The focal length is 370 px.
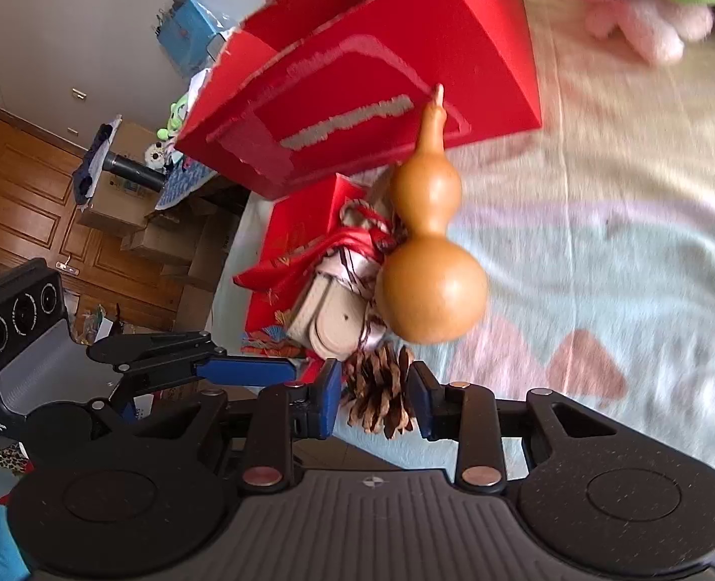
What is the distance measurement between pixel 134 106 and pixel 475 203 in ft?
5.45

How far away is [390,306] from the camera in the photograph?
18.1 centimetres

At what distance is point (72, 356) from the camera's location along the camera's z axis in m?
0.18

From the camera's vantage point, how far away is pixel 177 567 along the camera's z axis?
1.35 inches

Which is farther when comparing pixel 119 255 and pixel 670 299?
pixel 119 255

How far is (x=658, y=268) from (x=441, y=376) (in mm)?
135

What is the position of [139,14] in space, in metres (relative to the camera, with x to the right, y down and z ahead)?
(-0.675, -0.816, 0.751)

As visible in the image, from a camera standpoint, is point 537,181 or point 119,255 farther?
point 119,255

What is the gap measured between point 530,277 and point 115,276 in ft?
8.90

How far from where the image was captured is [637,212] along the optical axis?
153mm

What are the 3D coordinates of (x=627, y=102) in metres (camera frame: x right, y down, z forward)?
(0.167, -0.116, 0.165)

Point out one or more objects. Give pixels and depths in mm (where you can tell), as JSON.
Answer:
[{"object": "tan gourd", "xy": [432, 256], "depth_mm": 173}, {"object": "big open red box", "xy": [373, 81], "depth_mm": 201}, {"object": "wooden door", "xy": [26, 197]}, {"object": "brown pine cone", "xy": [381, 392], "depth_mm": 191}]

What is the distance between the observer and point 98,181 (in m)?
1.01

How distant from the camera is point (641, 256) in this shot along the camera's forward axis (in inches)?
5.83

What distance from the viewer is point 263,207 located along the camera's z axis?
41.2 cm

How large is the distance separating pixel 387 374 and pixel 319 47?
186 millimetres

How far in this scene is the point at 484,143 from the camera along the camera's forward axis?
9.22 inches

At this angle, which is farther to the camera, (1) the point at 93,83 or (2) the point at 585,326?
(1) the point at 93,83
